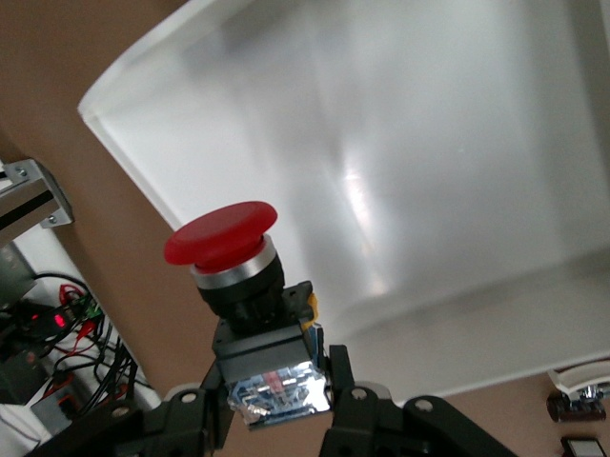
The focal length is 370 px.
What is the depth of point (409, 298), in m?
0.281
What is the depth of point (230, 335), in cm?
12.6
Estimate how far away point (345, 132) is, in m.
0.217
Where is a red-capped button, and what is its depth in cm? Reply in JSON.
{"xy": [223, 238], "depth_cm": 11.2}
